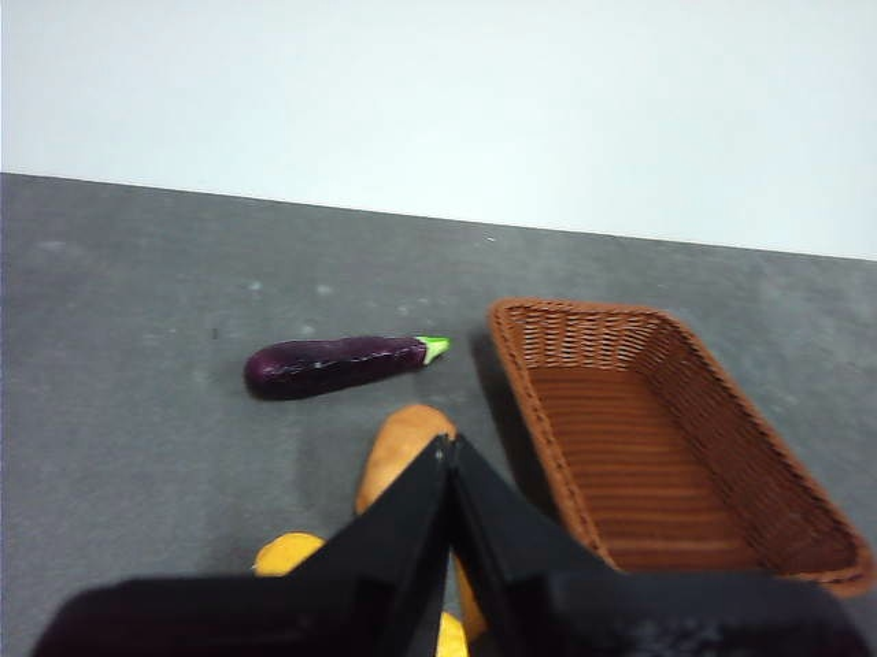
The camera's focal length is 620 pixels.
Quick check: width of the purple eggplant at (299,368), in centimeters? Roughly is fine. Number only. 4
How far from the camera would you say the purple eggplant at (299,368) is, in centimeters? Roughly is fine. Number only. 46
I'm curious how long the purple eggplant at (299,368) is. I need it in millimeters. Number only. 156
